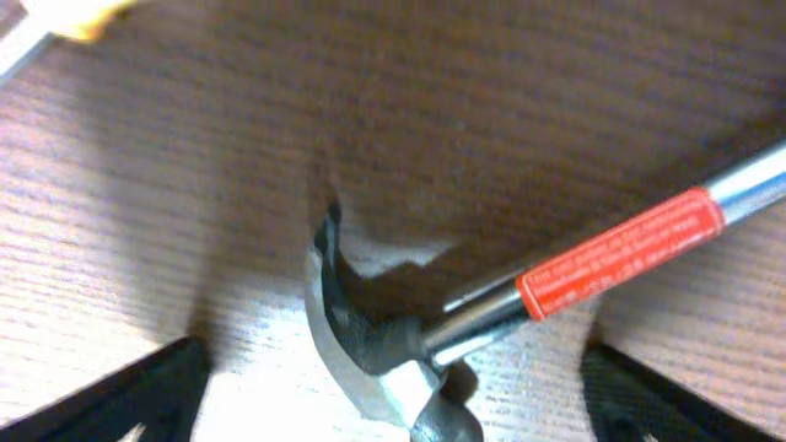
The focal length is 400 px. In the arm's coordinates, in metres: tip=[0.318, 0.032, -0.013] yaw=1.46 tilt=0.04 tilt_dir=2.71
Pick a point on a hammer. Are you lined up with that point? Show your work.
Hammer: pixel (405, 338)
Spot straight below the gripper: (391, 362)
Offset right in the image ≈ 0.003 m
Offset up in the image ≈ 0.014 m
Image right, in the arm's axes = (cos(yaw), sin(yaw)) = (cos(1.46), sin(1.46)) = (0.111, 0.994)
Image up, in the arm's axes = (-sin(yaw), cos(yaw)) = (-0.994, 0.111)
Move = offset right × image right + offset up × image up = 0.003 × (0.111, 0.994) + 0.014 × (-0.994, 0.111) = (-0.014, 0.005) m
Target = tip + move = (0.318, 0.032) + (-0.014, 0.005) = (0.304, 0.037) m
Length of the move = √((-0.014)² + 0.005²) = 0.015 m
Lined up (within 0.02 m)? 0.015 < 0.02, so yes
